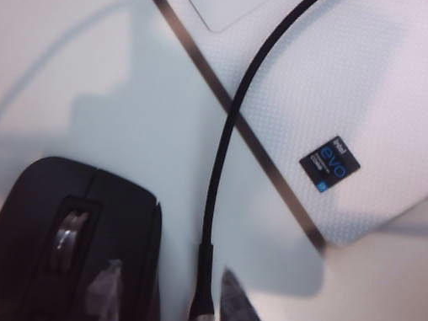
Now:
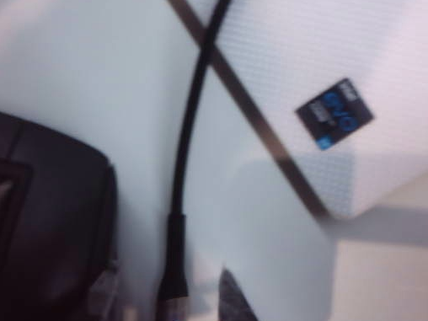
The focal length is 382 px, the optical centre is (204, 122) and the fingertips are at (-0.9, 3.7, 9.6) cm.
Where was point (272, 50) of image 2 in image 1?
[281, 114]
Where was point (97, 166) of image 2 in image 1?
[148, 204]
